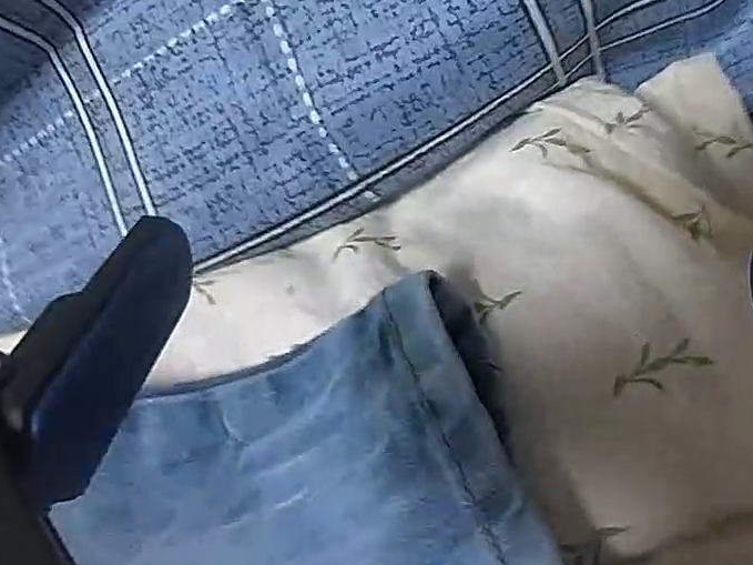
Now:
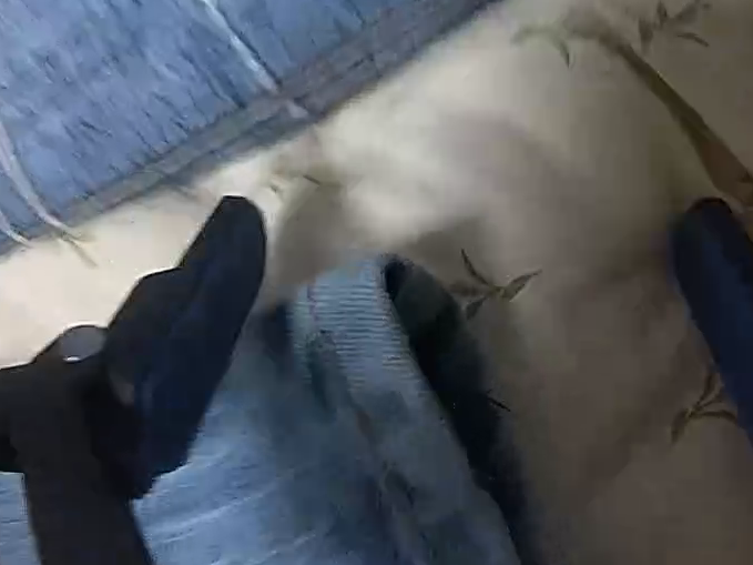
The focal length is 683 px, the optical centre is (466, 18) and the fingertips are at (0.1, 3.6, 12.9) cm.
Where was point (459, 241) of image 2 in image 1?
[474, 275]
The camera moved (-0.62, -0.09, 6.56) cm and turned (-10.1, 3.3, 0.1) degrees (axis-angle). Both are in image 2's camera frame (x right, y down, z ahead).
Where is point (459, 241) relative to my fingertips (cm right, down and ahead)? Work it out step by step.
In image 1: (474, 275)
Lens distortion: too large to triangulate
Depth ≈ 10.2 cm
Right of the camera ≈ -0.1 cm
Down from the camera ≈ 3.5 cm
From the fingertips = (right, down, depth) − fingertips = (-0.1, 3.5, 10.2) − (0.1, 3.6, 12.9) = (-0.2, -0.1, -2.7) cm
Between the fingers? maybe
